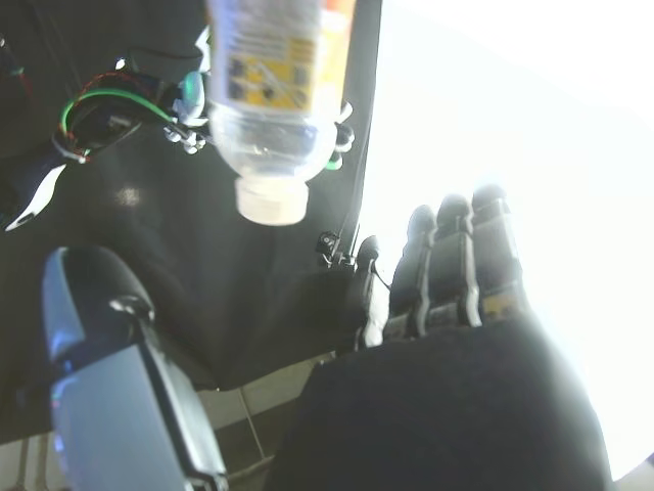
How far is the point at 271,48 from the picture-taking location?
0.126 m
